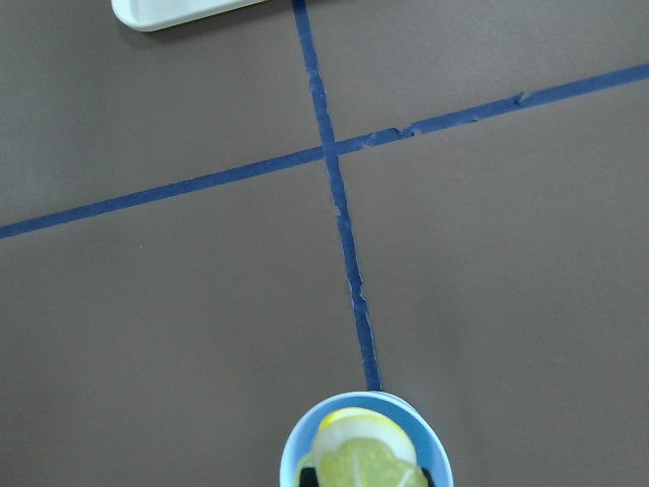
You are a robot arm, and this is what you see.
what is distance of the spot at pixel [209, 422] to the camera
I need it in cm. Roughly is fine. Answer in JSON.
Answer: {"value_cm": 31}
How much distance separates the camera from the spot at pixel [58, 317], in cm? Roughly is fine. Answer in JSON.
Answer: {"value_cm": 35}
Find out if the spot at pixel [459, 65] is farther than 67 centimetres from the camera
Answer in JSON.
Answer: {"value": false}
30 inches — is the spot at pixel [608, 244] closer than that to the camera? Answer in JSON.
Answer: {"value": true}
